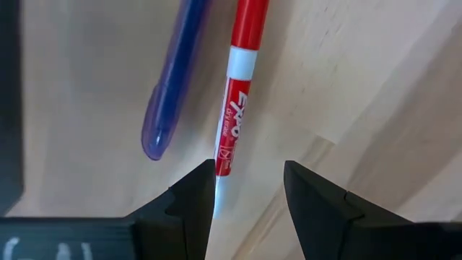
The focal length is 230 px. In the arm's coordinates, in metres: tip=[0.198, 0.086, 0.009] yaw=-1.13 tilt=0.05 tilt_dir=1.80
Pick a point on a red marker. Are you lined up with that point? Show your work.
Red marker: at (236, 108)
Where the gripper would land: (253, 160)
Offset right in the image ≈ -0.009 m
Offset up in the image ≈ 0.031 m
Image right, in the arm's axes = (cos(yaw), sin(yaw)) = (cos(-1.13), sin(-1.13)) = (0.427, -0.904)
Image up, in the arm's axes = (-sin(yaw), cos(yaw)) = (0.904, 0.427)
Move = offset right × image right + offset up × image up = -0.009 × (0.427, -0.904) + 0.031 × (0.904, 0.427) = (0.024, 0.021) m
New position = tip + move = (0.198, 0.086) + (0.024, 0.021) = (0.222, 0.107) m
Length of the move = √(0.024² + 0.021²) = 0.032 m
Lined up (within 0.02 m)? 0.032 ≥ 0.02, so no
